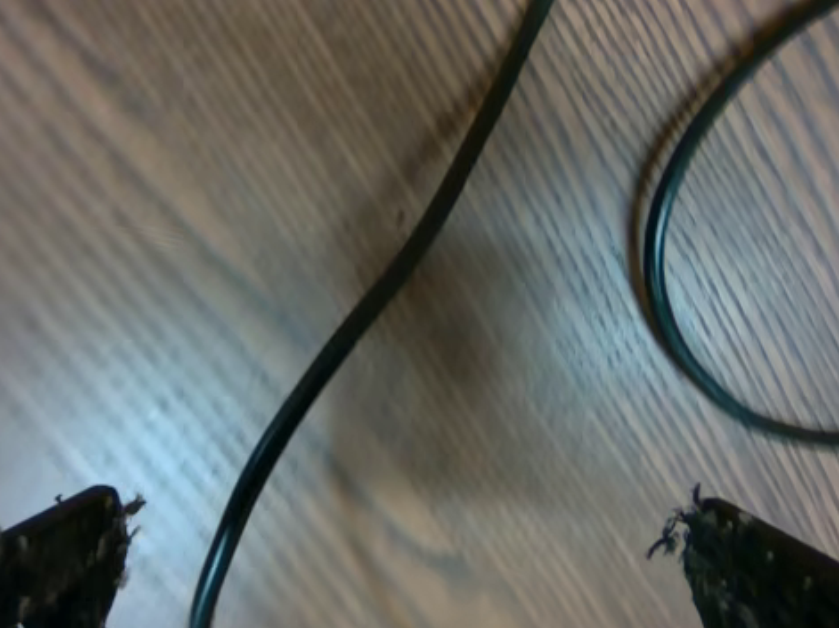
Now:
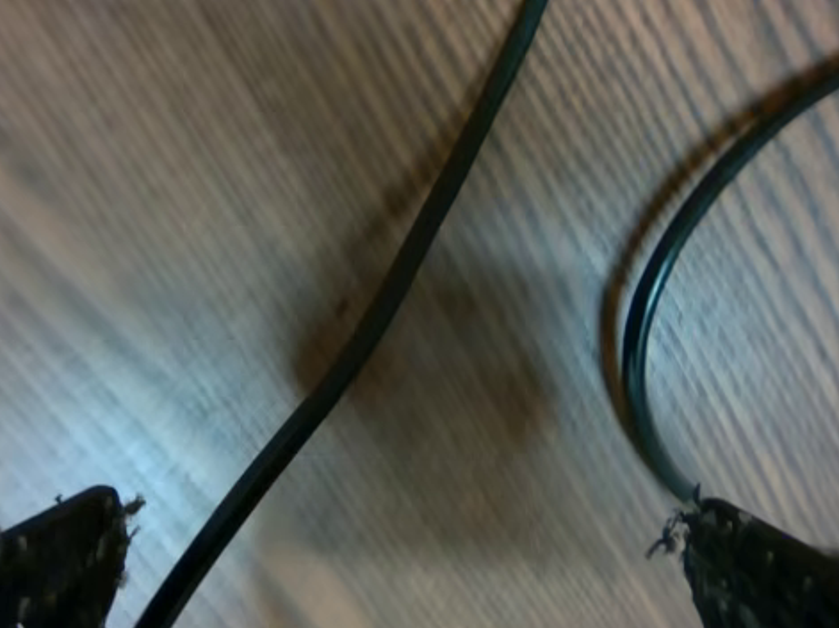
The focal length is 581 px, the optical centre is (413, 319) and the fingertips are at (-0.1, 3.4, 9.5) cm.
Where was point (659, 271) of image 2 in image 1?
[669, 189]
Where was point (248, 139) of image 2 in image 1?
[318, 73]
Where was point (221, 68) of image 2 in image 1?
[296, 12]
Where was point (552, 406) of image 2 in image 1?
[582, 304]
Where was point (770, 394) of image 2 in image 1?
[773, 289]
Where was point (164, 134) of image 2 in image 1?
[247, 71]
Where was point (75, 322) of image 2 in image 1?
[171, 236]
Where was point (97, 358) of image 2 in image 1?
[188, 267]
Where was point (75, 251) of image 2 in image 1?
[171, 175]
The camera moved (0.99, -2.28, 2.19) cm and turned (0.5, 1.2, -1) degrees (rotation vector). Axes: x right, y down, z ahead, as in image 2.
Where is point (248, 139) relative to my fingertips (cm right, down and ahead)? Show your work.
Same point in image 1: (318, 73)
Lens distortion: small
Corrected for the turn = (318, 73) rotated by (-0.5, -1.2, 1) degrees = (310, 76)
Disparity in y = 76 − 139 = -63 px
Pixels from centre = 76 − 319 = -243 px
Depth = (focal length × move down − pixels from centre × move ahead) / disparity = (581 × (-2.28) − (-243) × 2.19) / (-63) = (-1324.68 − (-532.17)) / (-63) = -792.51 / (-63) = 12.6 cm
Right of the camera = (x − centre x) × depth / focal length = (248 − 413) × 12.6 / 581 = -3.6 cm
Down from the camera = (y − centre y) × depth / focal length = (139 − 319) × 12.6 / 581 = -3.9 cm
From the fingertips = (right, down, depth) − fingertips = (-3.6, -3.9, 12.6) − (-0.1, 3.4, 9.5) = (-3.5, -7.3, 3.1) cm
Between the fingers? no
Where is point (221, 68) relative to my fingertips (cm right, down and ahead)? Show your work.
Same point in image 1: (296, 12)
Lens distortion: small
Corrected for the turn = (296, 12) rotated by (-0.5, -1.2, 1) degrees = (289, 15)
Disparity in x = 289 − 221 = 68 px
Pixels from centre = 289 − 413 = -124 px
Depth = (focal length × move right − pixels from centre × move ahead) / disparity = (581 × 0.99 − (-124) × 2.19) / 68 = (575.19 − (-271.56)) / 68 = 846.75 / 68 = 12.5 cm
Right of the camera = (x − centre x) × depth / focal length = (221 − 413) × 12.5 / 581 = -4.1 cm
Down from the camera = (y − centre y) × depth / focal length = (68 − 319) × 12.5 / 581 = -5.4 cm
From the fingertips = (right, down, depth) − fingertips = (-4.1, -5.4, 12.5) − (-0.1, 3.4, 9.5) = (-4.0, -8.8, 3.0) cm
Between the fingers? no
